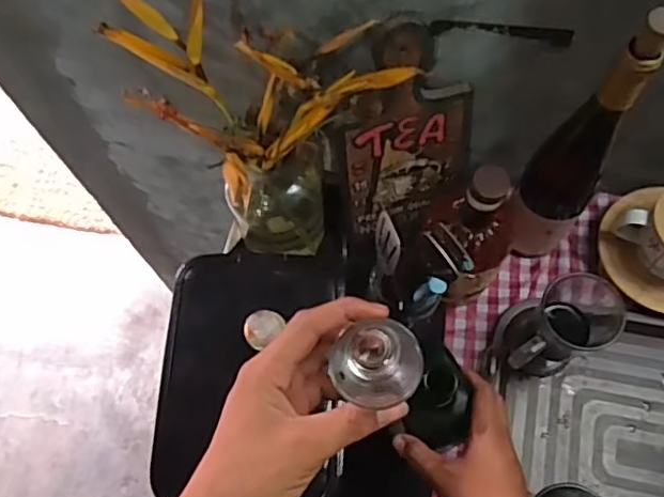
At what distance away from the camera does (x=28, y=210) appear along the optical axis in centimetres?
171.9

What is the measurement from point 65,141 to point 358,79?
493mm

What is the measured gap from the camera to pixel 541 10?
0.52 m

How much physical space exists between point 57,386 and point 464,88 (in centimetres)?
115.0

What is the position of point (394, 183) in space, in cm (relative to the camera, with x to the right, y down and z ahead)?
(6.8, -7.1, 68.4)

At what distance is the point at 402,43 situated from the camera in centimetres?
55.0

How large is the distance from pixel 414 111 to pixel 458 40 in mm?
77

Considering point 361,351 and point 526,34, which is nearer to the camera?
point 361,351

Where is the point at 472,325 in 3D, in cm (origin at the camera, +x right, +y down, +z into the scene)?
(16.1, 8.9, 71.0)

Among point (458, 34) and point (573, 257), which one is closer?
point (458, 34)

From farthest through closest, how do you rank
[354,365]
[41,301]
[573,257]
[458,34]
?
[41,301] > [573,257] > [458,34] > [354,365]

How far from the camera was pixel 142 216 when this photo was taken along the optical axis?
3.286ft

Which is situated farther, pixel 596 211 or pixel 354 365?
pixel 596 211

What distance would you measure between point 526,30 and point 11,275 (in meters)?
1.41

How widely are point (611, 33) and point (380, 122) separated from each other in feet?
0.69

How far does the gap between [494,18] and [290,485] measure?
418 millimetres

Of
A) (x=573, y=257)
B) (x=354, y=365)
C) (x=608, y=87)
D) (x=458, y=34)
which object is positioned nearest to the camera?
(x=354, y=365)

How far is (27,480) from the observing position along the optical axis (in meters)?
1.28

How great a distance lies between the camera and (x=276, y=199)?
25.44 inches

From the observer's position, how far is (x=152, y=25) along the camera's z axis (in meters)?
0.50

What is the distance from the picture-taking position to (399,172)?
0.67 m

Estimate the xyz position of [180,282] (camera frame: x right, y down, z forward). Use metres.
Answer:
(-0.120, 0.027, 0.484)

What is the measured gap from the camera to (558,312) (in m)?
0.65
